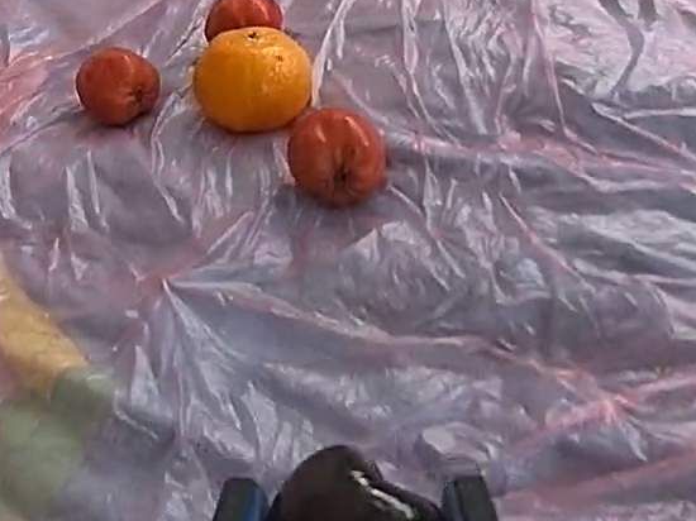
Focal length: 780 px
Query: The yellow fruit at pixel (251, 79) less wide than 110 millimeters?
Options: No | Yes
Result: Yes
